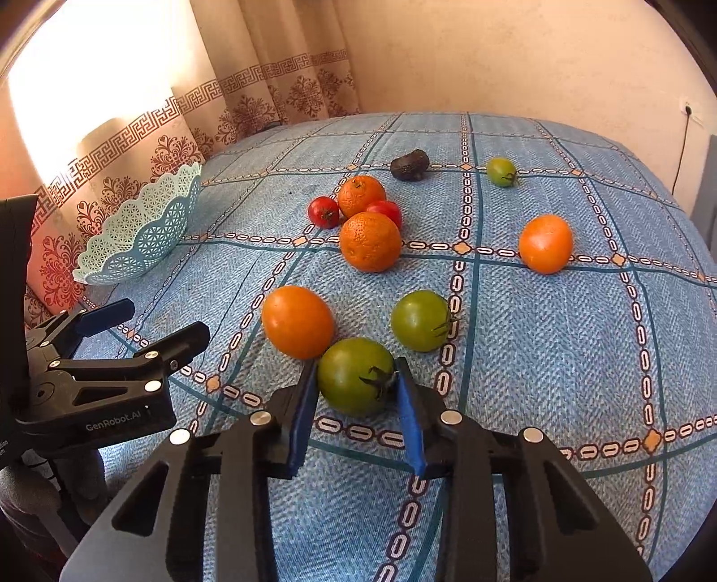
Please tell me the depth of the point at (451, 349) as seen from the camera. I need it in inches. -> 5.2 in
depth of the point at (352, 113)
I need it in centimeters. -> 97.4 cm
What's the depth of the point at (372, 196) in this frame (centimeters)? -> 19.8 cm
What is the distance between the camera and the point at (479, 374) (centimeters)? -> 12.0 cm
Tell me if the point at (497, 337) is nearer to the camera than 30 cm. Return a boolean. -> True
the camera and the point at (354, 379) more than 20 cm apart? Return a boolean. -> False
